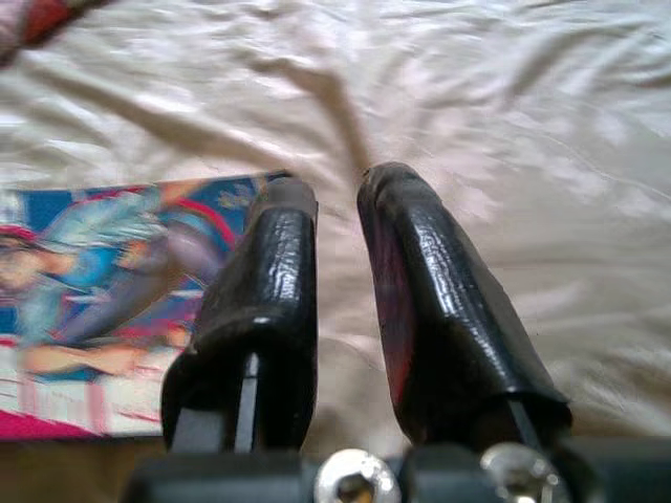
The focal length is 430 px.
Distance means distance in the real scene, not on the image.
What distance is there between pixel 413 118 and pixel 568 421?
0.277 m

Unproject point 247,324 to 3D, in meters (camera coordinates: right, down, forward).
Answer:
(-0.016, 0.014, 0.077)

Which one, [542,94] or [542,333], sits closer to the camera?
[542,333]

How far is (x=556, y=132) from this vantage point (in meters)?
0.312

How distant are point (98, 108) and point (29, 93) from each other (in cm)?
6.0

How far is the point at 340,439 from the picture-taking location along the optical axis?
0.700ft

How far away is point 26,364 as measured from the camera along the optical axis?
21.9 centimetres

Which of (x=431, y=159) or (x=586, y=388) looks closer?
(x=586, y=388)

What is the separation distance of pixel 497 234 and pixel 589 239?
0.192ft

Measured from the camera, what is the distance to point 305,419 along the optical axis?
8.6 cm

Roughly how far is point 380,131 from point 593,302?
181mm

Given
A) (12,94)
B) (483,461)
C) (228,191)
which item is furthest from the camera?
(12,94)

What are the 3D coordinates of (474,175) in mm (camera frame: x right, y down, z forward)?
(99, -51, 290)

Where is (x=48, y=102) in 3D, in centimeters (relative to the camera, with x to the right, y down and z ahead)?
(-22.2, -11.5, 32.6)

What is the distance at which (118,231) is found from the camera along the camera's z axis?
0.846ft

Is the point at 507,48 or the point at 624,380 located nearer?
the point at 624,380

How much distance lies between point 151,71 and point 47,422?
274mm

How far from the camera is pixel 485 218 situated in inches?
10.68

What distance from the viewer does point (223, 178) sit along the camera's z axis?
269 mm

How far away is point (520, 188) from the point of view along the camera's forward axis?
0.284 m

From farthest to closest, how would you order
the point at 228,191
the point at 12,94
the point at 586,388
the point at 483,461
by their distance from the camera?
the point at 12,94
the point at 228,191
the point at 586,388
the point at 483,461

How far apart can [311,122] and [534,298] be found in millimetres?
197

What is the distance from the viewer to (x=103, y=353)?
0.219m
